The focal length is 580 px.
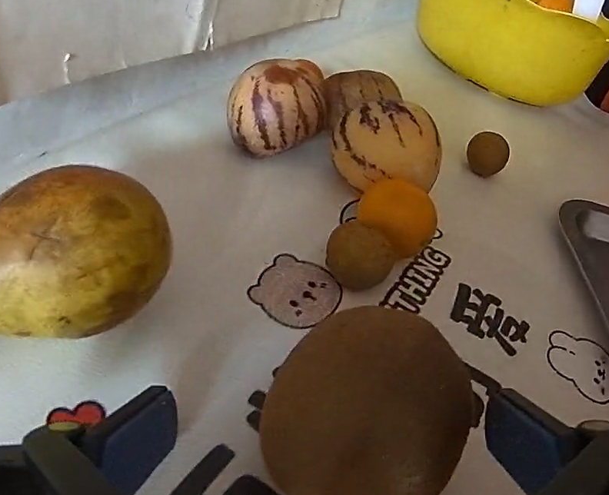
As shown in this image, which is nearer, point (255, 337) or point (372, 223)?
point (255, 337)

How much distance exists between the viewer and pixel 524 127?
422 millimetres

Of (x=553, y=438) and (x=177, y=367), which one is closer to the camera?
(x=553, y=438)

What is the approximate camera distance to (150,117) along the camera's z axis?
28.0 centimetres

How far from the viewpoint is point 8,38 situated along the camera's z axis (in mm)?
175

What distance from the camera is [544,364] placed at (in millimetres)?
222

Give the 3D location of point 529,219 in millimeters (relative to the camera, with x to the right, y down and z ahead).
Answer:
(130, -17, 312)

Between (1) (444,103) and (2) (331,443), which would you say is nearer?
(2) (331,443)

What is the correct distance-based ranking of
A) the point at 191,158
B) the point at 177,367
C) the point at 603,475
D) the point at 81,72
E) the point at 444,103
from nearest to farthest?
the point at 603,475
the point at 177,367
the point at 81,72
the point at 191,158
the point at 444,103

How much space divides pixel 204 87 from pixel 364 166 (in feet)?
0.386

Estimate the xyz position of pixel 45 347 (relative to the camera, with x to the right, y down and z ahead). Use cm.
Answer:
(-8.2, 3.1, 16.5)

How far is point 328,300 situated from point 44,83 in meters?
0.140

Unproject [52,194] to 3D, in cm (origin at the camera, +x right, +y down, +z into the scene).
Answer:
(-6.9, -1.5, 14.5)

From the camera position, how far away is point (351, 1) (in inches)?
17.01

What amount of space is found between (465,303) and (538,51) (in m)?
0.260

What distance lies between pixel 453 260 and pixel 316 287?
0.077m

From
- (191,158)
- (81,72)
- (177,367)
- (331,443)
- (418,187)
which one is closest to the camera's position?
(331,443)

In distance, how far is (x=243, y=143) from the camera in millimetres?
272

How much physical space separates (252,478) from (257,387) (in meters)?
0.033

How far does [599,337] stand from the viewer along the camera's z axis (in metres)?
0.246

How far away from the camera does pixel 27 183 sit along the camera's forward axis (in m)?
0.148

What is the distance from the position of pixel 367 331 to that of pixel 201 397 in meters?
0.061

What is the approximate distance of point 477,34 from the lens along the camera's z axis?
16.15 inches
